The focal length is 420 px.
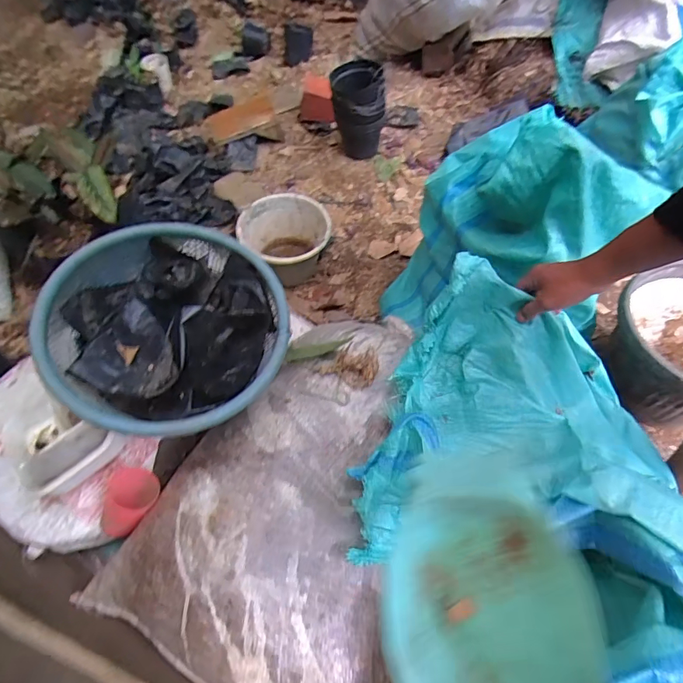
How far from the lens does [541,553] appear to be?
14.21 inches

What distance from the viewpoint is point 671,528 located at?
52.0cm

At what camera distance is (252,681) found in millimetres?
553

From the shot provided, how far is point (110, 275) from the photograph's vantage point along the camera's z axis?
2.457 feet

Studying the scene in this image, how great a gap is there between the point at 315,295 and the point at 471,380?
635 mm

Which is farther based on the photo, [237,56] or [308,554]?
[237,56]

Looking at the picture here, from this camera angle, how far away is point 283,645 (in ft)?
1.863

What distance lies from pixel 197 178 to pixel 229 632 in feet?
4.192

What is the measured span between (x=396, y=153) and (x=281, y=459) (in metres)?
1.232

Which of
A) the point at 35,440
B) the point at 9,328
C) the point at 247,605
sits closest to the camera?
the point at 247,605

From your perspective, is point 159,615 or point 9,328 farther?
point 9,328

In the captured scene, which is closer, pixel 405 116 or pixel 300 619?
pixel 300 619

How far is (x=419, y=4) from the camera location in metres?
1.605

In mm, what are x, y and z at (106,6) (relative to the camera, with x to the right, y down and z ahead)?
(-1144, -1633, 2069)

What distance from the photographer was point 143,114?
1.624m

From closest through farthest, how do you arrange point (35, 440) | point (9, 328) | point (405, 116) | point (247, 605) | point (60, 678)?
point (60, 678), point (247, 605), point (35, 440), point (9, 328), point (405, 116)

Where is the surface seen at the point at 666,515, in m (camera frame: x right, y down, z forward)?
(0.401, 0.215, 0.523)

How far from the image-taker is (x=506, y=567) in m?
0.377

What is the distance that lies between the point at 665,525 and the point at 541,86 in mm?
1507

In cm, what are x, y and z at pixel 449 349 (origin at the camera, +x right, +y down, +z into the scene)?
(18.1, 1.3, 71.2)

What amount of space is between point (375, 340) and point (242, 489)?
37.0cm

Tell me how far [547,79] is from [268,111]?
100.2 centimetres

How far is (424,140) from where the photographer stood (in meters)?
1.523
